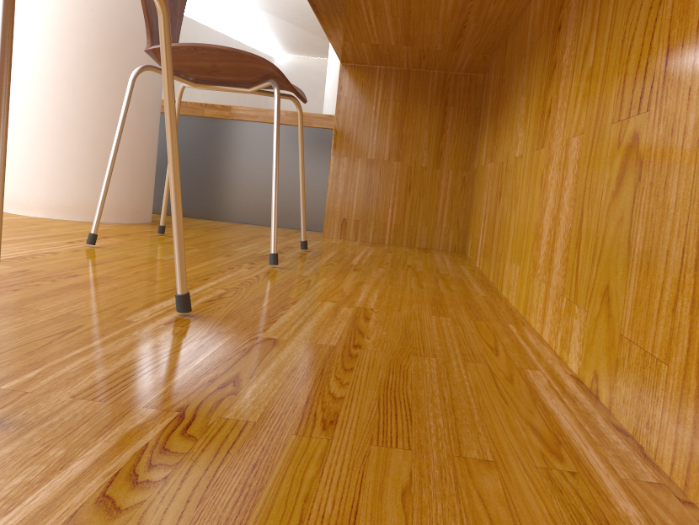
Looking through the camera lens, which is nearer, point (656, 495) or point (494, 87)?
point (656, 495)

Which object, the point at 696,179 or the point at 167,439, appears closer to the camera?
the point at 167,439

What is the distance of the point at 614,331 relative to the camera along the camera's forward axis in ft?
2.12

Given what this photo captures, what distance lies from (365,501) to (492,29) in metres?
1.47

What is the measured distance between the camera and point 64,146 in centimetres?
199

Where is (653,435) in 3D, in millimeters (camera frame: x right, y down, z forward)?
(212, 120, 527)

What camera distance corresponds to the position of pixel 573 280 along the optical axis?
82cm

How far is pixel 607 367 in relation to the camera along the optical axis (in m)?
0.66

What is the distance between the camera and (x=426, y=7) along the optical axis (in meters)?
1.54

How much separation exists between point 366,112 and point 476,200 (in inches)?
18.5

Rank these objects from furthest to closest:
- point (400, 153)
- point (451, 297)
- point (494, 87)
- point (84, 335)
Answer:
point (400, 153) > point (494, 87) > point (451, 297) > point (84, 335)

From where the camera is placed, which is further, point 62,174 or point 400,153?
point 400,153

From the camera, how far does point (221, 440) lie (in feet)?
1.54

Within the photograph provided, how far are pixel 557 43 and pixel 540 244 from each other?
0.29 meters

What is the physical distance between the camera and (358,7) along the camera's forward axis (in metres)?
1.59

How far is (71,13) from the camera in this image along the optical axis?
195cm

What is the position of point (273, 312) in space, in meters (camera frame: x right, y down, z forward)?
(-0.10, 0.06, 0.94)

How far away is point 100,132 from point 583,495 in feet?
6.03

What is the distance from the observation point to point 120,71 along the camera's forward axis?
2.02 metres

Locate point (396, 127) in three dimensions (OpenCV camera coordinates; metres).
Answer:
(0.15, -0.42, 2.33)

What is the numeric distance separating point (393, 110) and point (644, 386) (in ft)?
6.10

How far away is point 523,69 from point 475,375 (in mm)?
872

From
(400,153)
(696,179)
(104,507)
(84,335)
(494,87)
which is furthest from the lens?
(400,153)
